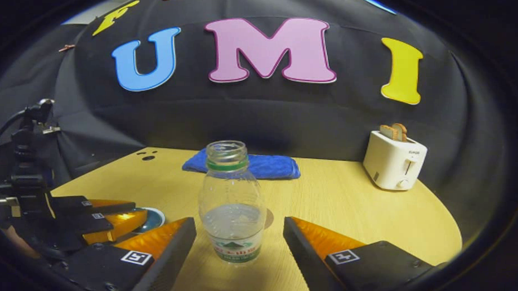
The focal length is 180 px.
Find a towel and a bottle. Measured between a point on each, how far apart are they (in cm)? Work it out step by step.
Towel: pixel (269, 167), depth ≈ 47.5 cm
Bottle: pixel (232, 209), depth ≈ 14.3 cm
Gap in the image plane ≈ 8.9 cm
Depth gap = 47.5 - 14.3 = 33.2 cm
Total distance = √(gap in the image plane² + depth gap²) = √(8.9² + 33.2²) = 34.4 cm
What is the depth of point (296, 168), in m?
0.501
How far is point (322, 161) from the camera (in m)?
0.562
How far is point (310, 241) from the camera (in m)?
0.101
